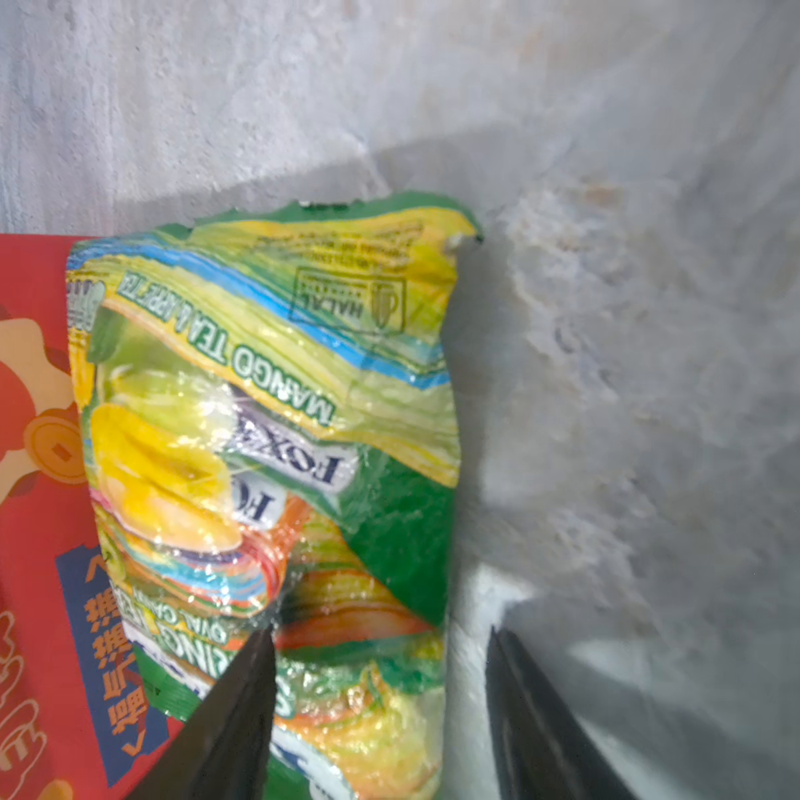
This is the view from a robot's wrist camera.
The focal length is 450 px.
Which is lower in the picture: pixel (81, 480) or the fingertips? The fingertips.
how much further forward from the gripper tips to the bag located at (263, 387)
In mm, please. 14 mm.
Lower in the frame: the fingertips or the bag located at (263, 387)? The fingertips.
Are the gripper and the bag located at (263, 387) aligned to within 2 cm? No.
